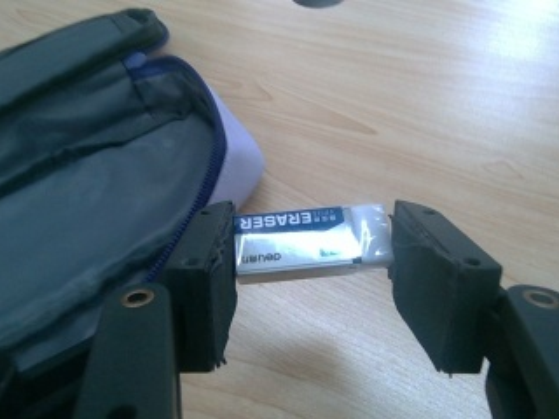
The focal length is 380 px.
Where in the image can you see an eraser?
[313, 240]

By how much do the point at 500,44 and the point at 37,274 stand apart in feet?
1.070

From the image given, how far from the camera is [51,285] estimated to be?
0.583 ft

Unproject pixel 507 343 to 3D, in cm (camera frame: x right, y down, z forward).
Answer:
(4.0, 2.3, 6.6)

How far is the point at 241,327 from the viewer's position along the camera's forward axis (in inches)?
6.82

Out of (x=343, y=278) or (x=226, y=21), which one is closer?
(x=343, y=278)

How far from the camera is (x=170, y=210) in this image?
7.53 inches

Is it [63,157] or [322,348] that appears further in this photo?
[63,157]

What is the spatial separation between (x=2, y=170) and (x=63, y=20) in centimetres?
17.0

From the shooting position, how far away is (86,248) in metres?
0.188

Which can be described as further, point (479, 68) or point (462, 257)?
point (479, 68)

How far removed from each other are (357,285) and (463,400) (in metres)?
0.063

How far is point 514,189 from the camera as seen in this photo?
205 mm

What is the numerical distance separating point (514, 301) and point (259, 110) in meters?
0.205

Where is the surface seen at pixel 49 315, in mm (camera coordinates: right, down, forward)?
(-101, 47, 167)

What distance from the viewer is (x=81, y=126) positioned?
0.748 feet

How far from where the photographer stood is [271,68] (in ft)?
0.880

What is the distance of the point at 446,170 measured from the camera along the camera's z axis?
21.4cm
